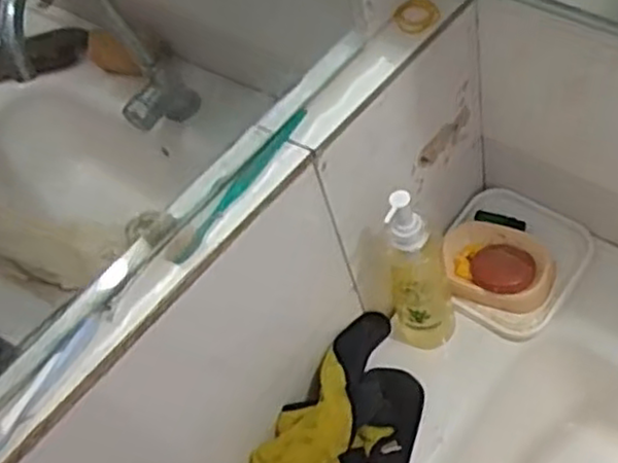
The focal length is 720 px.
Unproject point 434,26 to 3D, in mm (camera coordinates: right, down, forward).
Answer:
(115, -187, 655)

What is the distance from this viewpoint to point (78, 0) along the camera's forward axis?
0.90 m

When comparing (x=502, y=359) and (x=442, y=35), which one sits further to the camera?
(x=502, y=359)

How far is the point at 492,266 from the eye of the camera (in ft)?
2.55

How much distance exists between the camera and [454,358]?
793mm

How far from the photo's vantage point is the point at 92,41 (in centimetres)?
111.6

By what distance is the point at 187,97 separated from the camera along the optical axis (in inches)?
41.36

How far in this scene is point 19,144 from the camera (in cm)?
112.1

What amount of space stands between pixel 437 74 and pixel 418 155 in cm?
8.8

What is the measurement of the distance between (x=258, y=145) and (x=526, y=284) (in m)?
0.34

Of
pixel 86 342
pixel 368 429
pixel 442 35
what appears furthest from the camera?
pixel 368 429

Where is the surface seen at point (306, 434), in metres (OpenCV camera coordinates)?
(0.000, 0.194, 0.693)

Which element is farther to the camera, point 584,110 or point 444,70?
point 584,110

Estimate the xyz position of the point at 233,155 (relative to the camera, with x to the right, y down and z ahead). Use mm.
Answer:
(-55, -59, 602)

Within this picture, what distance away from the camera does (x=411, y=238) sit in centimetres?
65.7

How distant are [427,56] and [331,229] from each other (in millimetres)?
182

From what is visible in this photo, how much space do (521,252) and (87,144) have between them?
68.5 centimetres

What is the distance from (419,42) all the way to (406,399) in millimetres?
359

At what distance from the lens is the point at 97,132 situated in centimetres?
116.7

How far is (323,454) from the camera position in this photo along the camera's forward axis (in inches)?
27.67

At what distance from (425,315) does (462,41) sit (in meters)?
0.28

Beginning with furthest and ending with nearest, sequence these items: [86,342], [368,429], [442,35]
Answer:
[368,429] > [442,35] > [86,342]
